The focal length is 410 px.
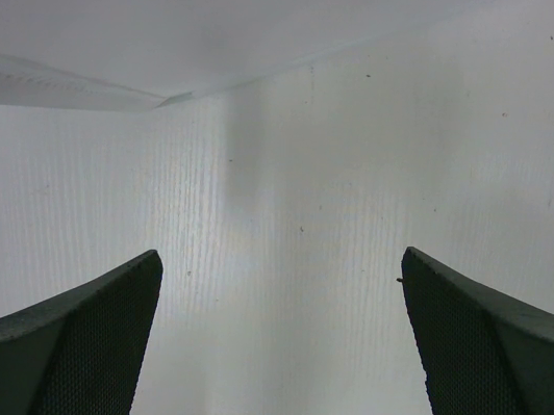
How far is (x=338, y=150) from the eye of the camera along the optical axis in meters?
0.274

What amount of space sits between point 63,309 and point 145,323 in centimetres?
4.5

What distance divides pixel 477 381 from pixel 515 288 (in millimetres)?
249

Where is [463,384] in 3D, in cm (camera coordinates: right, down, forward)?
(4.5, 4.3, 9.7)

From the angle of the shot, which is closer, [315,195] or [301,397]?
[315,195]

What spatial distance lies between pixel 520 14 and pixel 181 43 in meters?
0.220

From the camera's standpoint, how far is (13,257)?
28.1cm

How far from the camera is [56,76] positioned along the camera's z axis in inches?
10.17

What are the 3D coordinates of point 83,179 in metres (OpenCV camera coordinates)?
(-0.129, -0.019, 0.272)

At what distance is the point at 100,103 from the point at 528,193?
0.981ft

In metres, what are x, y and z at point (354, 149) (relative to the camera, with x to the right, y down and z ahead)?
(0.052, -0.039, 0.275)

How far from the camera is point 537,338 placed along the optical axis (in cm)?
6.9

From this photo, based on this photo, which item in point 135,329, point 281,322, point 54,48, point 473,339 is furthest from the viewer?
point 281,322

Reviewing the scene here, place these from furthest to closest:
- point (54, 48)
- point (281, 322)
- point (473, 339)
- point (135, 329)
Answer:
1. point (281, 322)
2. point (54, 48)
3. point (135, 329)
4. point (473, 339)

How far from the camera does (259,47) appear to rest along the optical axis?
10.21 inches

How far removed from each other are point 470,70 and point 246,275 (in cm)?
20.6

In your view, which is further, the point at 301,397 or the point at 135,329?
the point at 301,397

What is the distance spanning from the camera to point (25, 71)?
257 millimetres

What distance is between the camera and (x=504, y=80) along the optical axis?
269 mm

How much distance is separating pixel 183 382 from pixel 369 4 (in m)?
0.293

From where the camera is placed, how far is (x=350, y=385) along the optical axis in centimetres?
31.0

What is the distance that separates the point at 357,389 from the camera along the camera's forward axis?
31.1cm

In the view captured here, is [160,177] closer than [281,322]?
Yes
